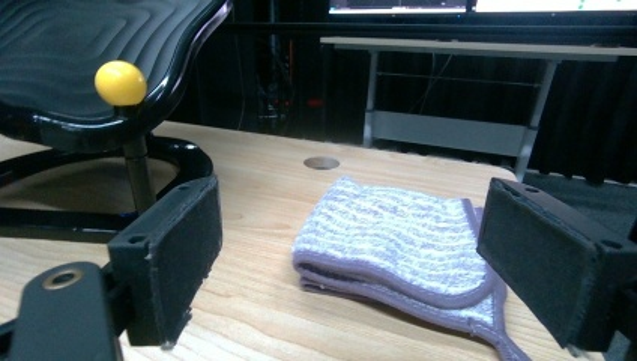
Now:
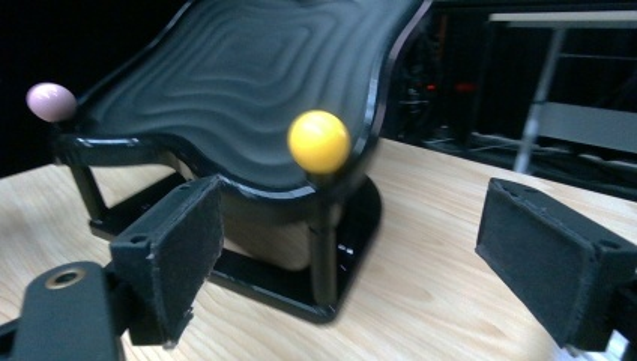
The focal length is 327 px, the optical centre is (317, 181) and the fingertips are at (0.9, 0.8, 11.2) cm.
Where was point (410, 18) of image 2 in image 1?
[214, 14]
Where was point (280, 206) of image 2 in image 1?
[94, 135]
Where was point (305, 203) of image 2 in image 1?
[117, 131]
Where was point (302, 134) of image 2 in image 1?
[105, 75]
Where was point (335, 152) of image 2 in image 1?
[134, 89]
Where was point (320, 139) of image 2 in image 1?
[119, 78]
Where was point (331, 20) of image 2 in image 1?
[147, 14]
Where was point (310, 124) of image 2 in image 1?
[111, 68]
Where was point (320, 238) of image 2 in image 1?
[138, 164]
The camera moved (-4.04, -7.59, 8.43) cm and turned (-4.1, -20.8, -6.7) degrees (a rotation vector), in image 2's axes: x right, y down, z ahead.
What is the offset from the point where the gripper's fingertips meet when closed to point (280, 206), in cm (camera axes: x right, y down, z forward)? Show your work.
In image 1: (94, 135)
Lens distortion: small
With the camera's turn undone = (94, 135) rotated by (4.1, 20.8, 6.7) degrees = (243, 103)
Parallax in y = 103 - 206 = -103 px
Pixels from centre = 103 - 181 = -78 px
Depth = (focal length * move down - pixels from centre * move ahead) / parallax = (327 * (-7.59) - (-78) * 8.43) / (-103) = (-2481.93 - (-657.54)) / (-103) = -1824.39 / (-103) = 17.7 cm
Right of the camera = (x - centre x) * depth / focal length = (280 - 317) * 17.7 / 327 = -2.0 cm
Down from the camera = (y - centre y) * depth / focal length = (206 - 181) * 17.7 / 327 = 1.4 cm
From the fingertips = (right, down, depth) - fingertips = (-2.0, 1.4, 17.7) - (0.9, 0.8, 11.2) = (-2.9, 0.6, 6.5) cm
If I closed now, would that point be between the fingertips? no
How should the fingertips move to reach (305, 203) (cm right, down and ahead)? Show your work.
In image 1: (117, 131)
Lens distortion: small
With the camera's turn undone = (117, 131) rotated by (4.1, 20.8, 6.7) degrees = (261, 101)
Parallax in y = 101 - 203 = -102 px
Pixels from centre = 101 - 181 = -80 px
Depth = (focal length * move down - pixels from centre * move ahead) / parallax = (327 * (-7.59) - (-80) * 8.43) / (-102) = (-2481.93 - (-674.4)) / (-102) = -1807.53 / (-102) = 17.7 cm
Right of the camera = (x - centre x) * depth / focal length = (305 - 317) * 17.7 / 327 = -0.6 cm
Down from the camera = (y - centre y) * depth / focal length = (203 - 181) * 17.7 / 327 = 1.2 cm
From the fingertips = (right, down, depth) - fingertips = (-0.6, 1.2, 17.7) - (0.9, 0.8, 11.2) = (-1.5, 0.4, 6.5) cm
If I closed now, would that point be between the fingertips? no
